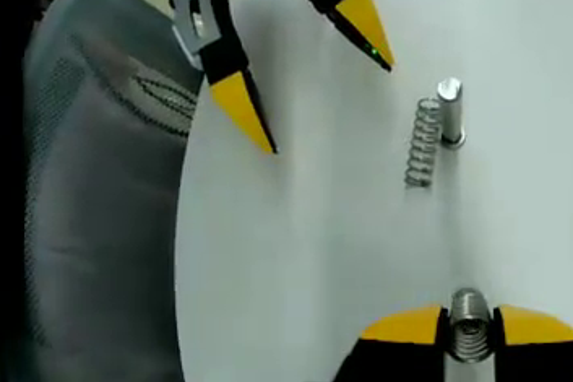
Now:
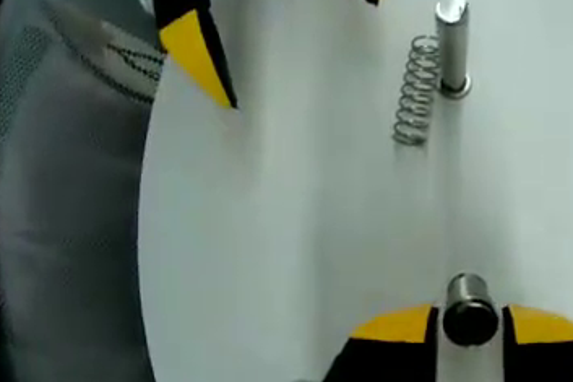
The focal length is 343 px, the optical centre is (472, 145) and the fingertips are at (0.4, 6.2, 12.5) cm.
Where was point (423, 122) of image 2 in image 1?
[428, 168]
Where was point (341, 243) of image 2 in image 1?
[361, 265]
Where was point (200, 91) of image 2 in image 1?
[243, 138]
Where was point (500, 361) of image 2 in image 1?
[493, 364]
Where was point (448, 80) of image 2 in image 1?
[447, 135]
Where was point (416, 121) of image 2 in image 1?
[423, 167]
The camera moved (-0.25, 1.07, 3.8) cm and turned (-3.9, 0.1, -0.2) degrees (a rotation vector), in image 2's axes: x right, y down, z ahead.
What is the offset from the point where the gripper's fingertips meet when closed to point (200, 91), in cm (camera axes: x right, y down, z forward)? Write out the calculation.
In image 1: (243, 138)
Lens distortion: too large to triangulate
Estimated depth ≈ 16.0 cm
Right of the camera ≈ -16.7 cm
Down from the camera ≈ -3.3 cm
Offset = (right, down, depth) - fingertips = (-16.7, -3.3, 16.0) - (0.4, 6.2, 12.5) = (-17.1, -9.5, 3.5) cm
Is that point where the fingertips would close? no
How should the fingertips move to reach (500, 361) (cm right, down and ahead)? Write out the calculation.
In image 1: (493, 364)
Lens distortion: too large to triangulate
Estimated depth ≈ 13.1 cm
Right of the camera ≈ 1.3 cm
Down from the camera ≈ 9.7 cm
Offset = (right, down, depth) - fingertips = (1.3, 9.7, 13.1) - (0.4, 6.2, 12.5) = (0.9, 3.5, 0.6) cm
Is that point where the fingertips would close? no
